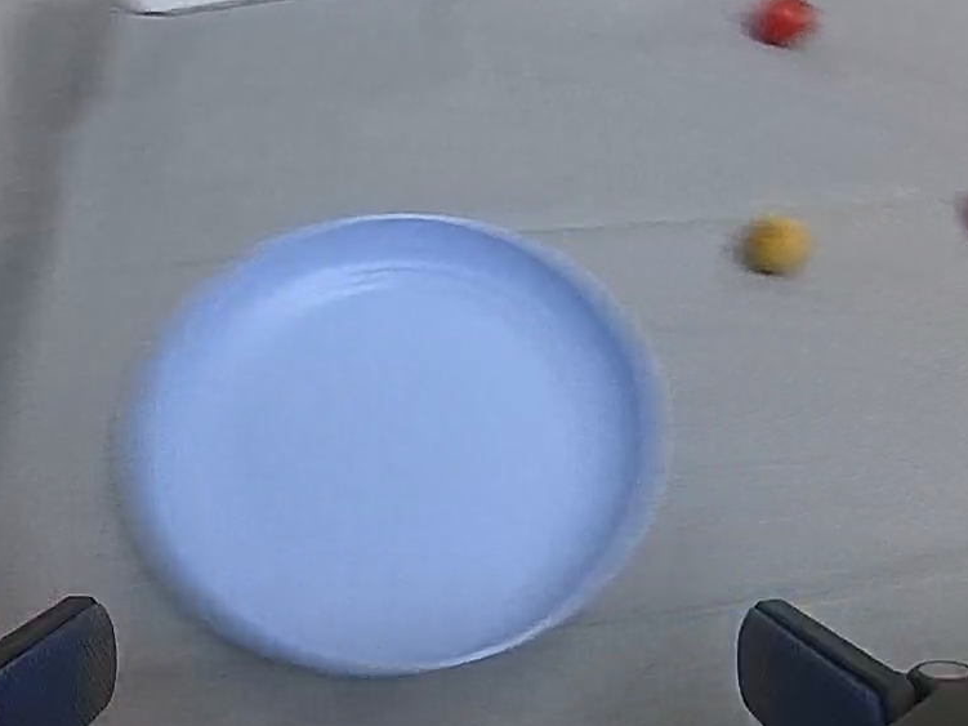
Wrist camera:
**In standard image coordinates, is the x value of the grey cloth at pixel <914, 436> greater than half the image width?
[A] no
[B] yes**
B

**Is the horizontal gap from the small yellow fruit at pixel <771, 244> to the left edge bigger than half the image width?
[A] no
[B] yes**
B

